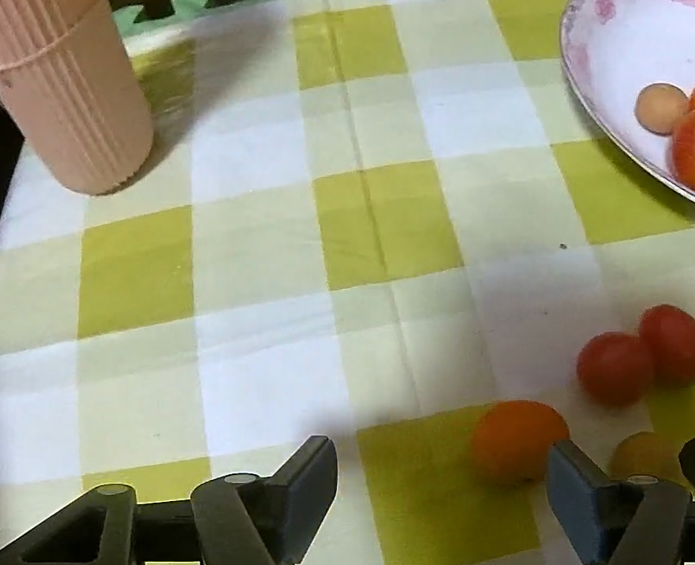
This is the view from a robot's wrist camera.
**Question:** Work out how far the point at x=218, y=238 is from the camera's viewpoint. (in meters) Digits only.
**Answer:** 0.250

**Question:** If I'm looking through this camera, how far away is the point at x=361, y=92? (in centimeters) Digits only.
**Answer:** 28.0

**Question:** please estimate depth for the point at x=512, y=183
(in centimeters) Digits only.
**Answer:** 25.1

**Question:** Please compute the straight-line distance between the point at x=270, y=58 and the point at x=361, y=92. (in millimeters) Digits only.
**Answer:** 57

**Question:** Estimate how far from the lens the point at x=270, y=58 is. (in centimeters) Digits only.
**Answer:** 29.6

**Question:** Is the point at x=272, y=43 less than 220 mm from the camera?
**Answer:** No

